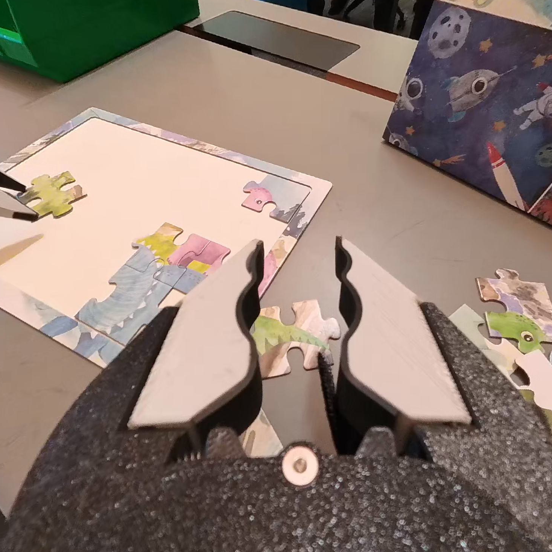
How far back from the lens is the spot at [535, 12] (centimeters)? 18.5
Relative to the camera, is the spot at [238, 398] farther off than the spot at [345, 228]? no
Is the spot at [408, 87] at a shallower depth than the spot at [100, 58]? yes
Estimate depth: the spot at [444, 215]. [centimeters] 24.1
